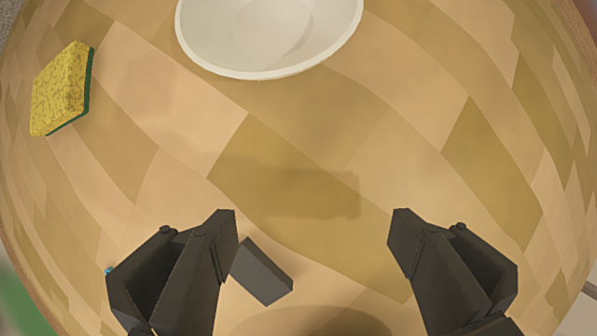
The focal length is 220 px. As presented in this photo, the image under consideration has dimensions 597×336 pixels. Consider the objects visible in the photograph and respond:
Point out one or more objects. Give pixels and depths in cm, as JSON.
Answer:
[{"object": "sponge", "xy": [69, 91], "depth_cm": 9.9}, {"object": "bowl", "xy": [264, 35], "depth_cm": 11.5}, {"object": "block", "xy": [259, 273], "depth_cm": 11.9}]

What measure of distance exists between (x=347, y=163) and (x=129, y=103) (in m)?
0.159

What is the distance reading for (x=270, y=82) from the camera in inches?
4.78

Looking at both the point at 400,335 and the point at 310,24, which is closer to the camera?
the point at 310,24

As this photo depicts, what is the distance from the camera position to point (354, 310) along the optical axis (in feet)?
0.438

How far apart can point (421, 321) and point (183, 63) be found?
0.268 metres

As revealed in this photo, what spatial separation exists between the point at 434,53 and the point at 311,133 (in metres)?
0.104

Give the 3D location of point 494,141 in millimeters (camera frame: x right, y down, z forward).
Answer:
(150, -20, 121)

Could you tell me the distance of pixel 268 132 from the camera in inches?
4.88

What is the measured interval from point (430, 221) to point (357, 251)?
0.054 meters

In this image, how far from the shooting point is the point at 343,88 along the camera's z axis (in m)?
0.121

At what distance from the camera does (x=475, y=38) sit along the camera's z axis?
114mm

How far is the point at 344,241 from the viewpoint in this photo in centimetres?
12.9

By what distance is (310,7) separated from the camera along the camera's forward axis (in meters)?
0.112

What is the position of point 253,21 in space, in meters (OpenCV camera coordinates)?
(-0.028, -0.091, 0.114)

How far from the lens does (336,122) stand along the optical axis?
0.123 metres
